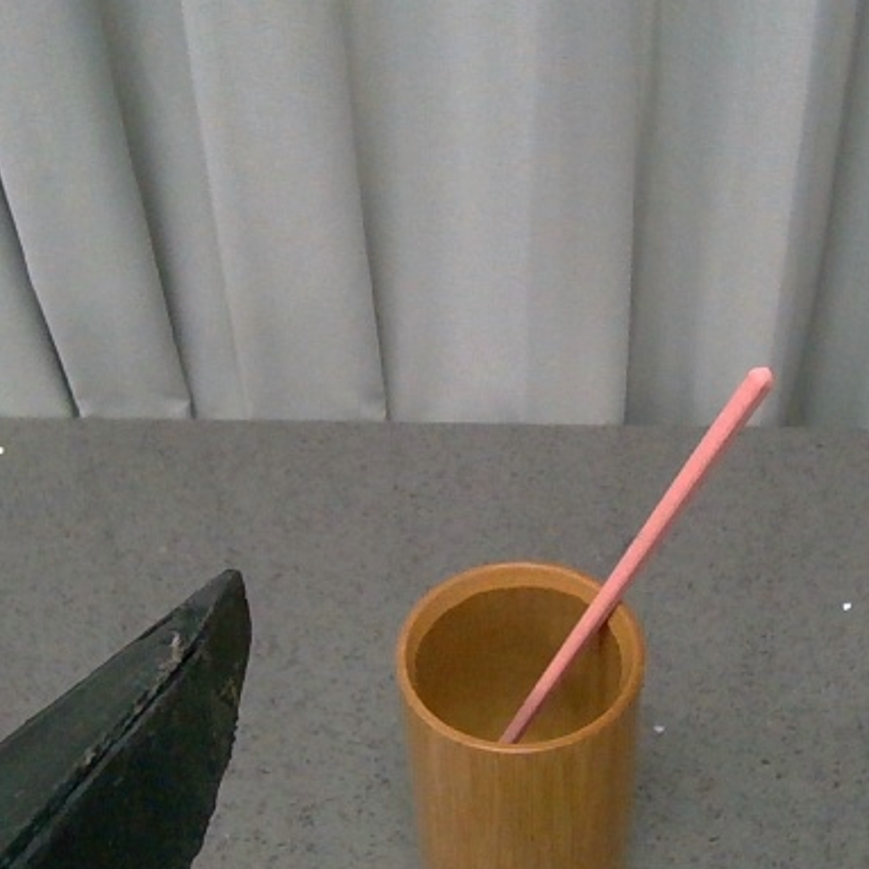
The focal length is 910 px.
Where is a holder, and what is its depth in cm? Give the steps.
Location: (520, 747)
Opposite edges: (409, 744), (634, 744)
Size in the image = 634 − 409 = 225 px
Physical size ≈ 7.0 cm
Distance from the camera = focal length × physical size ÷ size in the image = 910 × 7.0 ÷ 225 = 28.3 cm
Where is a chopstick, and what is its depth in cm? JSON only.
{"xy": [645, 543], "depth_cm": 28.8}
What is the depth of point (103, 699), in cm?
7.7
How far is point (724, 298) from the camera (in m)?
0.61
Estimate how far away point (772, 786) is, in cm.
39.4
